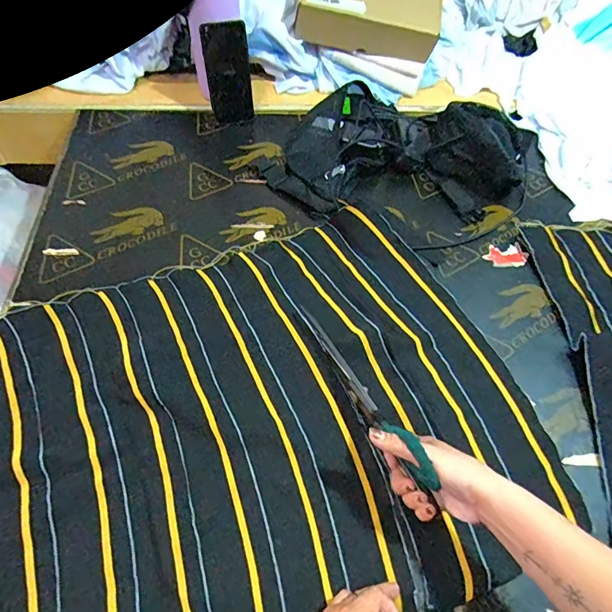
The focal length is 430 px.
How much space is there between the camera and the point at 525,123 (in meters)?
0.876

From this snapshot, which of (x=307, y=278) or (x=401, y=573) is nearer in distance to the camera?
(x=401, y=573)

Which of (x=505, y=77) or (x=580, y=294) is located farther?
(x=505, y=77)

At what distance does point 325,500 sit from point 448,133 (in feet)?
2.071

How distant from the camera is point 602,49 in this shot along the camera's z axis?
83.1 cm

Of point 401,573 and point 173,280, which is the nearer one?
point 401,573

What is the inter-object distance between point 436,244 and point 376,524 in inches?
16.85

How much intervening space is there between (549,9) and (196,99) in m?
0.748

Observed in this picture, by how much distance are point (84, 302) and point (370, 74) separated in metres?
0.692

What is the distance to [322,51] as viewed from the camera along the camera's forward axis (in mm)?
859

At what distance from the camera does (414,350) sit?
0.581 meters

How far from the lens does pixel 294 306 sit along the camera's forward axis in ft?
2.007

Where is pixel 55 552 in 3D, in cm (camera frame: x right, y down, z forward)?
(-25.6, 25.1, 44.0)

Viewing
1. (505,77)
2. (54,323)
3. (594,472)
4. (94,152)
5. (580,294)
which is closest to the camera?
(594,472)

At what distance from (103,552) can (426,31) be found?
941 mm

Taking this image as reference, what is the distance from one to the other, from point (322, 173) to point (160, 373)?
1.346 ft

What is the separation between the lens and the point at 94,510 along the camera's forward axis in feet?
1.503

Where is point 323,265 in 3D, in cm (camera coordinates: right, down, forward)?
(2.7, -6.3, 66.0)

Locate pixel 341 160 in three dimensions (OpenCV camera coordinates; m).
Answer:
(0.060, -0.247, 0.731)

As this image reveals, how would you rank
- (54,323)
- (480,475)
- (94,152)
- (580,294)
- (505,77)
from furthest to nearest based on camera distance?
(505,77)
(94,152)
(580,294)
(54,323)
(480,475)

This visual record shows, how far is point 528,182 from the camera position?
773mm

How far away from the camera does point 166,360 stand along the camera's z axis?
21.57 inches

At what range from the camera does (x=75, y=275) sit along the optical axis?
2.051 feet
